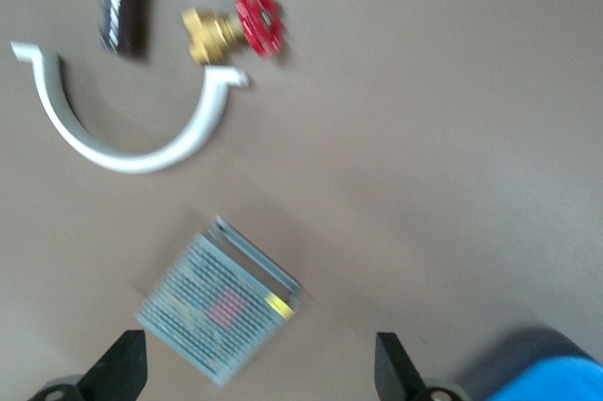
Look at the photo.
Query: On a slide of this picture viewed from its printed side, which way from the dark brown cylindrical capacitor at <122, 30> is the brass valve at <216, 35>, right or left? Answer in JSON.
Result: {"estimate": "right"}
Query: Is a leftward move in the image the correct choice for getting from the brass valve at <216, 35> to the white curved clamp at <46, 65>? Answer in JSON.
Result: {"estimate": "yes"}
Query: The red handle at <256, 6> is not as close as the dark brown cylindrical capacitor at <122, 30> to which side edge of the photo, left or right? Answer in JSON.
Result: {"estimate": "left"}
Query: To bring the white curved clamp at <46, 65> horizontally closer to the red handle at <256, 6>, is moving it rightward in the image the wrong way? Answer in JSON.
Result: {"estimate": "no"}
